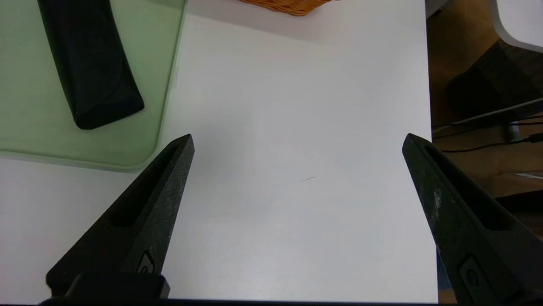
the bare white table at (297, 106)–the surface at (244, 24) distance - 144 mm
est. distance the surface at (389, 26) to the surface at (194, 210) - 435 mm
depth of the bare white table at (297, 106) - 393 mm
